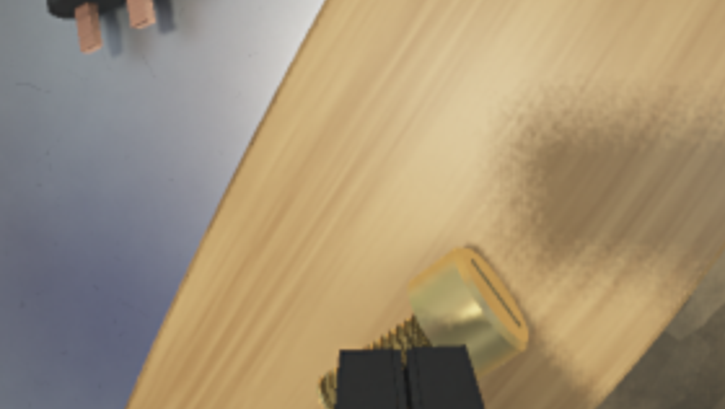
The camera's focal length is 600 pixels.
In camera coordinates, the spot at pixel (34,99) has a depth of 0.198 meters.
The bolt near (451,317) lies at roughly 0.130 meters from the camera.
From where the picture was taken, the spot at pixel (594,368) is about 0.150 meters away.
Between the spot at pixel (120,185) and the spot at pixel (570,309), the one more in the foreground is the spot at pixel (570,309).
